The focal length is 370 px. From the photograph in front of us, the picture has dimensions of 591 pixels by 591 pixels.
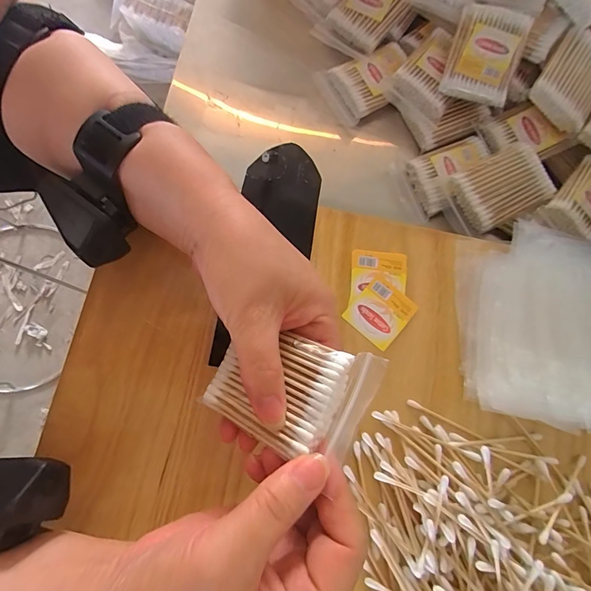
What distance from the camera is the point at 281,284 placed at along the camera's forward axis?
0.636 feet

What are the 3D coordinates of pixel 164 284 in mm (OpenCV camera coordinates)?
(-98, -8, 278)

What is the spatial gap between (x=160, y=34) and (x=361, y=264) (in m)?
0.84

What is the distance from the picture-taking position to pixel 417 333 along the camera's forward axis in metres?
0.28

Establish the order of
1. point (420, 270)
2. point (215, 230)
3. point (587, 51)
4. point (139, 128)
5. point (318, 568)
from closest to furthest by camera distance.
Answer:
point (318, 568)
point (215, 230)
point (139, 128)
point (420, 270)
point (587, 51)

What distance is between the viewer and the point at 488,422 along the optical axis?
10.54 inches

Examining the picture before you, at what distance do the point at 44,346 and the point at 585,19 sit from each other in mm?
930

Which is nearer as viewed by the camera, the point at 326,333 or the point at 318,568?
the point at 318,568

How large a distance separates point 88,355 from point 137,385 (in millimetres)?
41

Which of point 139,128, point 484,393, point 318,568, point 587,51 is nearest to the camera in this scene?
point 318,568

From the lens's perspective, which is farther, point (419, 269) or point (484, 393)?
point (419, 269)

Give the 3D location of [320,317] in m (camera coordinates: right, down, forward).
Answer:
(0.013, 0.012, 0.202)

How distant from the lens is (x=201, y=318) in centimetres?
27.0

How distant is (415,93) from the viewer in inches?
13.50

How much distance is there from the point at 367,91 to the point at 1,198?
2.748 ft

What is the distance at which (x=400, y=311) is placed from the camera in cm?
27.5

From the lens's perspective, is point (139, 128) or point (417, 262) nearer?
point (139, 128)

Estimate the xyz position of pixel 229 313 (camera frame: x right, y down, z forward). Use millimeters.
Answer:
(-34, 9, 191)

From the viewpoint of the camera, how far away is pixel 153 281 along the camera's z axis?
279mm

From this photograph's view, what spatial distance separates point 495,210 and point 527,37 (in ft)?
0.51

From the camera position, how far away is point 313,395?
0.18 meters

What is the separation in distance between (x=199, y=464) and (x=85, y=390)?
0.311 ft

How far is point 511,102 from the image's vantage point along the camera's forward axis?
0.35 m
